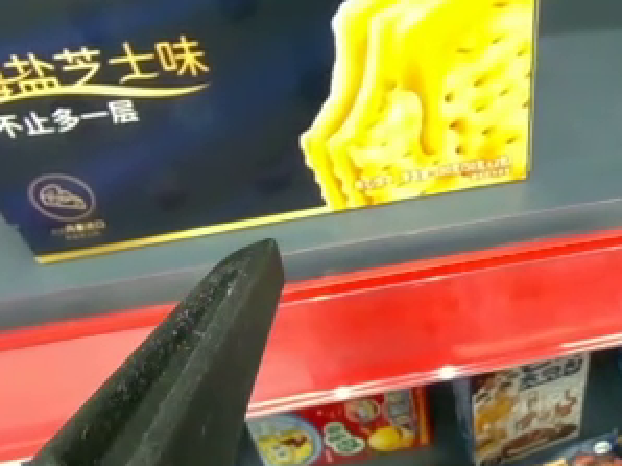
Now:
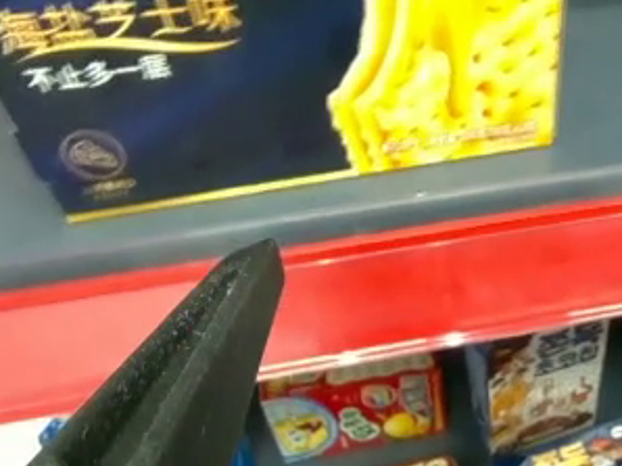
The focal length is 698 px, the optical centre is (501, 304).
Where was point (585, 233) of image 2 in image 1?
[559, 269]
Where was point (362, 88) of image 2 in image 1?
[334, 129]
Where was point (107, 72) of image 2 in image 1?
[74, 117]
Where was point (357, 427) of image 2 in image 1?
[342, 441]
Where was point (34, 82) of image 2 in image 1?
[0, 128]
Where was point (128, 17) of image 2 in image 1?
[93, 65]
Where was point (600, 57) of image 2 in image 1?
[576, 86]
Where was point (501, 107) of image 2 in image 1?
[475, 144]
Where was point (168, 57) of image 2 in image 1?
[134, 102]
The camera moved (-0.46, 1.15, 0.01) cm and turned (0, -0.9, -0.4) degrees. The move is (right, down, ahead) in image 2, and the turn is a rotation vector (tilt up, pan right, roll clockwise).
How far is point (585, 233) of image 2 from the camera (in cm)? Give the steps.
In image 1: (559, 269)
Lens distortion: small
Without the rotation = (559, 269) rotated by (0, 0.9, 0.4) degrees = (570, 269)
Shift in y = 269 - 233 = 36 px
Pixels from centre = 269 - 304 = -35 px
Depth = (focal length * move down - pixels from centre * move ahead) / shift = (698 * 1.15 - (-35) * 0.01) / 36 = (802.7 - (-0.35)) / 36 = 803.05 / 36 = 22.3 cm
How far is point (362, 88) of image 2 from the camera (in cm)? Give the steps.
In image 1: (334, 129)
Lens distortion: small
Without the rotation = (334, 129) rotated by (0, 0.9, 0.4) degrees = (347, 129)
Shift in y = 129 - 88 = 41 px
Pixels from centre = 129 - 304 = -175 px
Depth = (focal length * move down - pixels from centre * move ahead) / shift = (698 * 1.15 - (-175) * 0.01) / 41 = (802.7 - (-1.75)) / 41 = 804.45 / 41 = 19.6 cm
